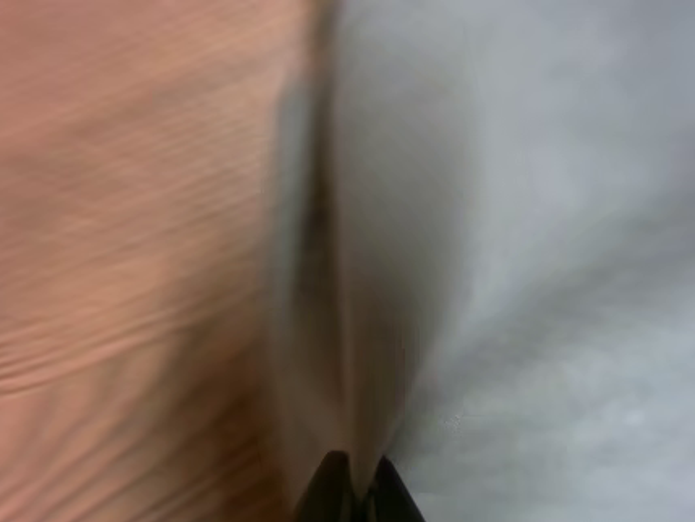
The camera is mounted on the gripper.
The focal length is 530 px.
To get the tool pointing straight at the grey fabric at x=606, y=164, which way do I go and by how much?
Answer:
right by 9.4cm, up by 2.8cm
Along the gripper's pointing direction, how far is the fingertip plane from the grey fabric at x=606, y=164?
Answer:
13.1cm
